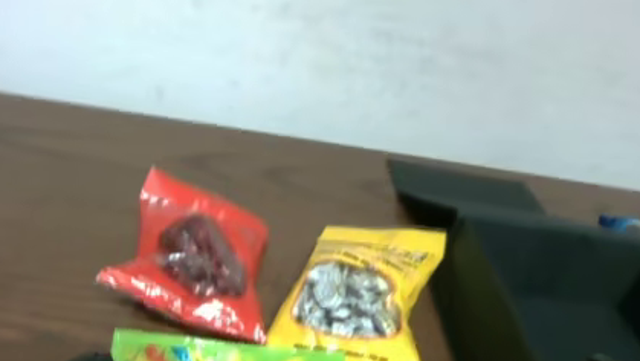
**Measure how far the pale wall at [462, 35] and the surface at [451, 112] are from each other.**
10.1 centimetres

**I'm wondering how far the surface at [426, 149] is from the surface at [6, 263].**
51.3 centimetres

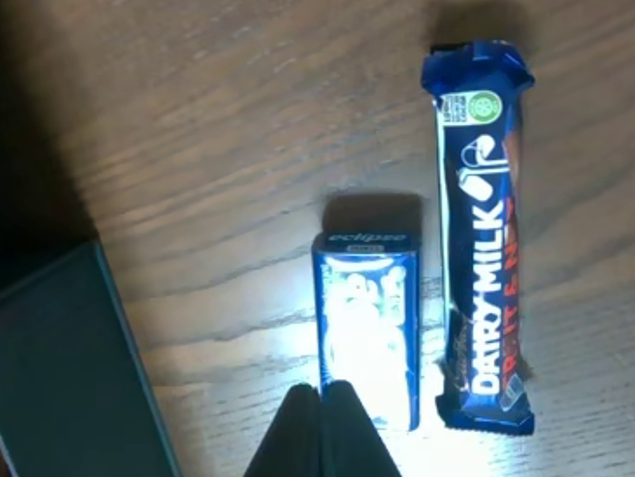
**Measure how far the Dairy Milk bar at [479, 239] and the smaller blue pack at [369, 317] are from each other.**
5.0 centimetres

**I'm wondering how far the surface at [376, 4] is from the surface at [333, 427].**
15.8 centimetres

